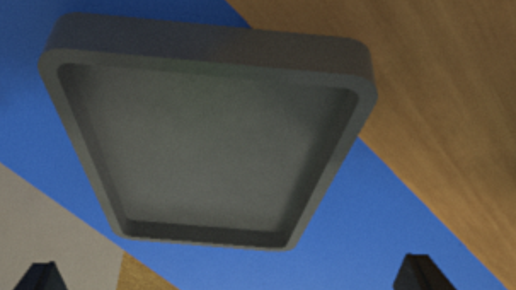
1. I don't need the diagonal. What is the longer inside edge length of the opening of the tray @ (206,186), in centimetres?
12 centimetres.
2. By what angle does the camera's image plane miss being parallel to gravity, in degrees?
35 degrees.
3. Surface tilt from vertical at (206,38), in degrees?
0 degrees.
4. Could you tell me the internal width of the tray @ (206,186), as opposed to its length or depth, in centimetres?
8 centimetres.
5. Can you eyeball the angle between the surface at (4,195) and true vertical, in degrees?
0 degrees.
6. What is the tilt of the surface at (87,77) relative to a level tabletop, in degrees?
1 degree.
